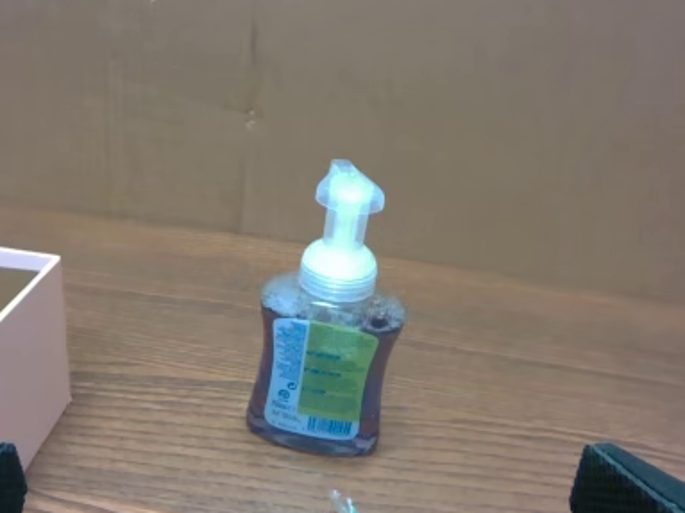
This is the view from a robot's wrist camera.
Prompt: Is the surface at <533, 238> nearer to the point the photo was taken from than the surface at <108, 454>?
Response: no

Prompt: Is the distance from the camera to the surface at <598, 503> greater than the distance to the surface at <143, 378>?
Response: no

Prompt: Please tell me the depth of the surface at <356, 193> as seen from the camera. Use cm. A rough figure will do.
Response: around 30 centimetres

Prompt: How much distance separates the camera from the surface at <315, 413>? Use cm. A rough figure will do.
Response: around 34 centimetres

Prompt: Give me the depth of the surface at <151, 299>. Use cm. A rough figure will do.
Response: around 48 centimetres

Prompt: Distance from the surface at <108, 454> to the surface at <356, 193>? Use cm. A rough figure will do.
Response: around 21 centimetres

